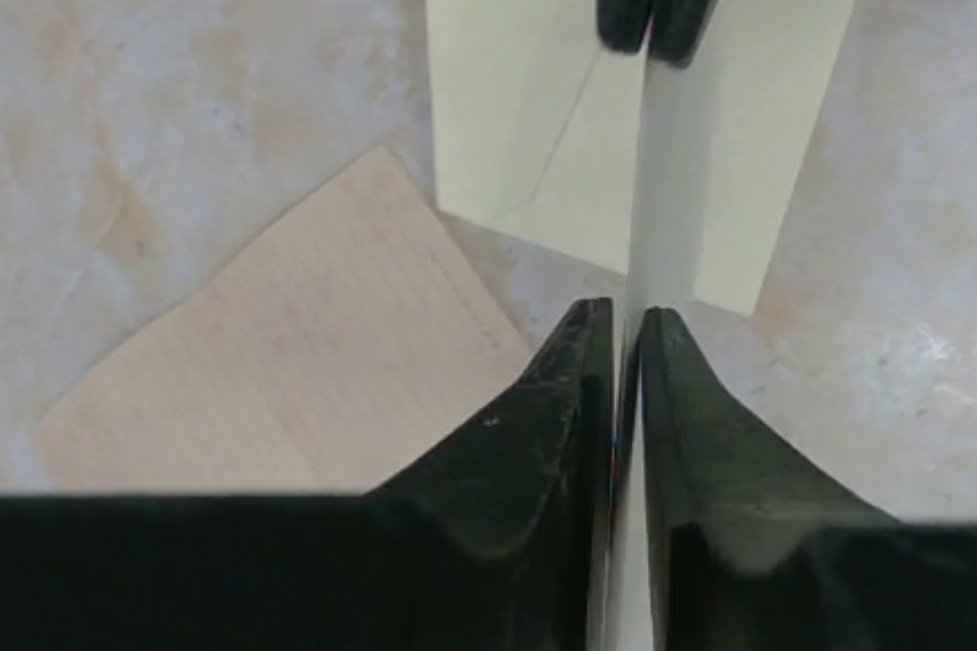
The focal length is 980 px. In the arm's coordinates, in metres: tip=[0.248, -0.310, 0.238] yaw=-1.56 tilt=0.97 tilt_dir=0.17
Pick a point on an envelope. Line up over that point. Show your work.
Envelope: pixel (517, 26)
Going straight down, the gripper lands at: (753, 309)
Offset right in the image: about -0.089 m
Offset up in the image: about 0.110 m
Image right, in the arm's axes = (cos(yaw), sin(yaw)) = (cos(-1.56), sin(-1.56)) = (0.011, -1.000)
Image up, in the arm's axes = (-sin(yaw), cos(yaw)) = (1.000, 0.011)
Move = offset right * image right + offset up * image up = -0.089 * (0.011, -1.000) + 0.110 * (1.000, 0.011) = (0.109, 0.090) m
Target = tip + move = (0.248, -0.310) + (0.109, 0.090) = (0.357, -0.220) m
Length of the move = sqrt(0.109^2 + 0.090^2) = 0.141 m
Lined up to begin with (within 0.02 m)? 0.141 >= 0.02, so no
